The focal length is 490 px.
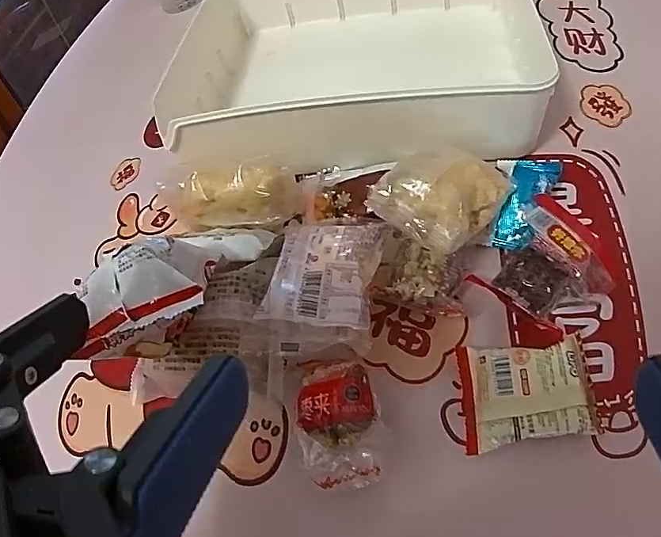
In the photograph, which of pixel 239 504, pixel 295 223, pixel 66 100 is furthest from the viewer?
pixel 66 100

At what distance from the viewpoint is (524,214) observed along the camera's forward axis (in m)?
0.313

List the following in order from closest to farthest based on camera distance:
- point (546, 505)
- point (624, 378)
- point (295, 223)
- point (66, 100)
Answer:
1. point (546, 505)
2. point (624, 378)
3. point (295, 223)
4. point (66, 100)

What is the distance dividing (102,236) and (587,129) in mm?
455

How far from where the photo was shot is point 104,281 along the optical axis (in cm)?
25.5

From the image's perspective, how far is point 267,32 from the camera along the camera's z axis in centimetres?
52.0

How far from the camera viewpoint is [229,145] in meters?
0.367

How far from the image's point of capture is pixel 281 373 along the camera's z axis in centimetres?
30.8

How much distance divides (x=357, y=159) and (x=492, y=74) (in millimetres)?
166

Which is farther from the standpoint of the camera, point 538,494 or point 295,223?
point 295,223

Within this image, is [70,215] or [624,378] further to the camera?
[70,215]

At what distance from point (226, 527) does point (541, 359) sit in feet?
0.764

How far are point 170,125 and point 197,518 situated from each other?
0.280 metres

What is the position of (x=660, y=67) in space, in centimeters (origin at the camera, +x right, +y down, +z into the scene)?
(32.8, -20.3, 37.5)

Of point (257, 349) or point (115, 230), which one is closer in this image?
point (257, 349)

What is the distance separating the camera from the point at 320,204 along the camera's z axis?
36.0cm

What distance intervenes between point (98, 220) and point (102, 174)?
0.203 feet

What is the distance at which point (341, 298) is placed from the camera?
0.276 metres

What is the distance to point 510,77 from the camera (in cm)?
40.5

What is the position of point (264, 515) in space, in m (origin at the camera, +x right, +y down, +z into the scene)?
(-0.050, 0.159, 0.285)

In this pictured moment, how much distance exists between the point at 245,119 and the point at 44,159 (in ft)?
1.164

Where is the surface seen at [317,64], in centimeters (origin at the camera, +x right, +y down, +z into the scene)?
(-1.9, -20.8, 47.1)

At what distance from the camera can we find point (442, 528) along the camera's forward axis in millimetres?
256
